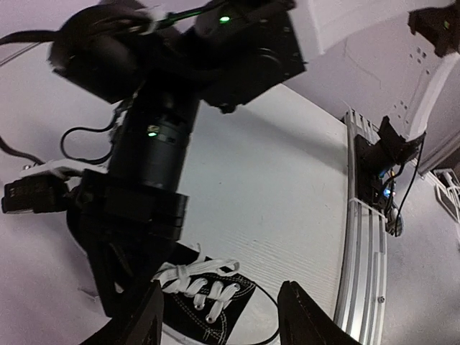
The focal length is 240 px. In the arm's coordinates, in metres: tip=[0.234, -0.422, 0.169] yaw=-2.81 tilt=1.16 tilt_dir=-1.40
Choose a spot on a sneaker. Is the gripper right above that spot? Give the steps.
Sneaker: at (214, 307)
Where the gripper would land: (172, 314)
Error right in the picture ≈ 0.037 m
Error up in the picture ≈ 0.008 m
Picture right, in the arm's axes = (cos(yaw), sin(yaw)) = (cos(-2.81), sin(-2.81)) = (-0.946, -0.326)
Picture up, in the arm's axes = (-sin(yaw), cos(yaw)) = (0.326, -0.946)
Move = error right × picture right + error up × picture up = 0.037 × (-0.946, -0.326) + 0.008 × (0.326, -0.946) = (-0.032, -0.020) m
Target = tip + move = (0.234, -0.422) + (-0.032, -0.020) = (0.202, -0.442) m
Distance to move = √((-0.032)² + (-0.020)²) = 0.038 m
Lined up (within 0.02 m)? 0.038 ≥ 0.02, so no
